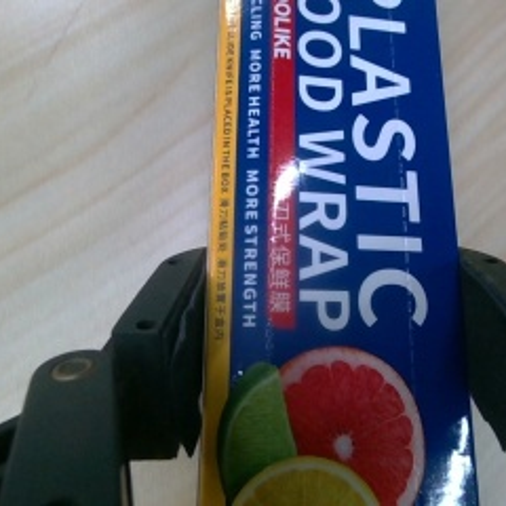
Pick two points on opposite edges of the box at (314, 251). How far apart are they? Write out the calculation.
Real size ~ 5.1 cm
Edges: (209, 251), (456, 251)
Size in pixels = 456 - 209 = 247 px
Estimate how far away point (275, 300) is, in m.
0.09
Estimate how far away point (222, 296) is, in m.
0.09
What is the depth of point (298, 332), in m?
0.09
